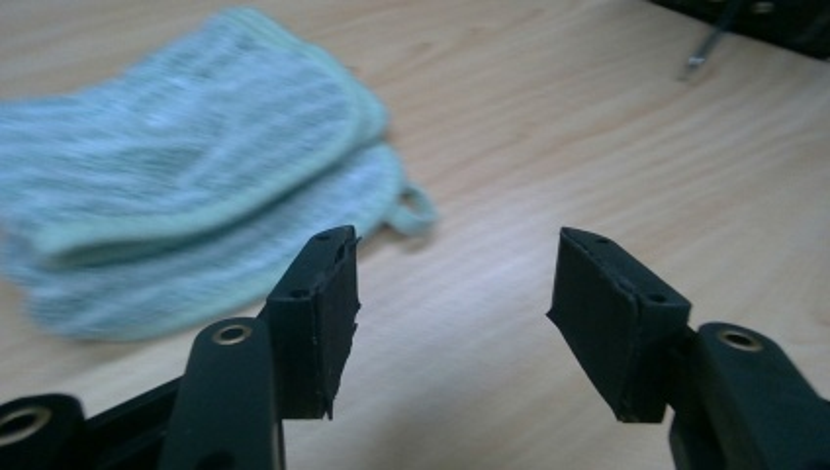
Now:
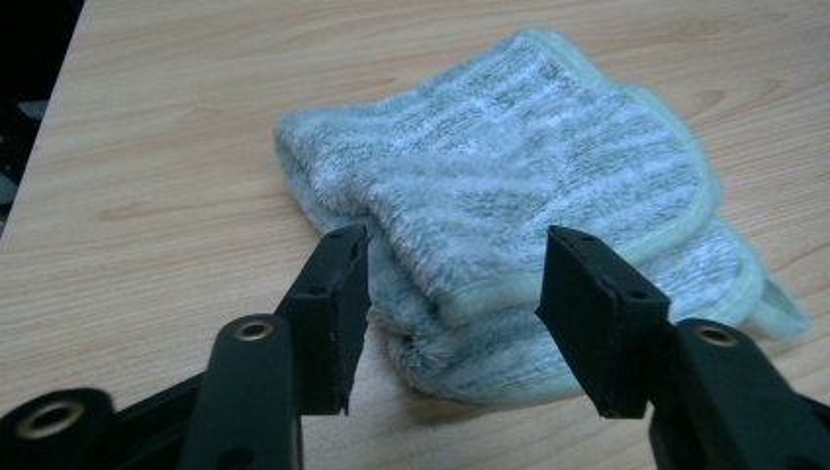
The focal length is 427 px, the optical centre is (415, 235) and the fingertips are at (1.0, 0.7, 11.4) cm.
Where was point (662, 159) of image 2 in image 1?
[318, 102]
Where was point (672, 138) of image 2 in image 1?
[333, 83]
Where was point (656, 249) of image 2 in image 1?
[299, 178]
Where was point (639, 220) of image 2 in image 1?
[284, 156]
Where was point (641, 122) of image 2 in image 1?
[306, 74]
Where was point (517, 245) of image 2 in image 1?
[164, 195]
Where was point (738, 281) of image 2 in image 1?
[378, 193]
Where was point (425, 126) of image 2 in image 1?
[115, 107]
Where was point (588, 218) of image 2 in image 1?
[237, 161]
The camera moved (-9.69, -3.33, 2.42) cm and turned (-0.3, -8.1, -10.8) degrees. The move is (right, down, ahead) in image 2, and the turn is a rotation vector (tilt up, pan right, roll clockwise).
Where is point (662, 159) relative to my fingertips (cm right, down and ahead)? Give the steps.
Match in image 1: (318, 102)
Lens distortion: small
With the camera's turn undone = (318, 102) rotated by (0.3, 8.1, 10.8) degrees = (406, 92)
Parallax in x = 406 − 662 = -256 px
Pixels from centre = 406 − 415 = -9 px
Depth = (focal length × move right − pixels from centre × move ahead) / parallax = (427 × (-9.69) − (-9) × 2.42) / (-256) = (-4137.63 − (-21.78)) / (-256) = -4115.85 / (-256) = 16.1 cm
Right of the camera = (x − centre x) × depth / focal length = (662 − 415) × 16.1 / 427 = 9.3 cm
Down from the camera = (y − centre y) × depth / focal length = (159 − 235) × 16.1 / 427 = -2.9 cm
Offset = (right, down, depth) − fingertips = (9.3, -2.9, 16.1) − (1.0, 0.7, 11.4) = (8.3, -3.6, 4.7) cm
Would closing now pinch that exact spot? no
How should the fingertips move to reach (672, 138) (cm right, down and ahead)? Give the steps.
Match in image 1: (333, 83)
Lens distortion: small
With the camera's turn undone = (333, 83) rotated by (0.3, 8.1, 10.8) degrees = (424, 75)
Parallax in x = 424 − 672 = -248 px
Pixels from centre = 424 − 415 = 9 px
Depth = (focal length × move right − pixels from centre × move ahead) / parallax = (427 × (-9.69) − 9 × 2.42) / (-248) = (-4137.63 − 21.78) / (-248) = -4159.41 / (-248) = 16.8 cm
Right of the camera = (x − centre x) × depth / focal length = (672 − 415) × 16.8 / 427 = 10.1 cm
Down from the camera = (y − centre y) × depth / focal length = (138 − 235) × 16.8 / 427 = -3.8 cm
Offset = (right, down, depth) − fingertips = (10.1, -3.8, 16.8) − (1.0, 0.7, 11.4) = (9.1, -4.5, 5.4) cm
Would closing now pinch that exact spot? no
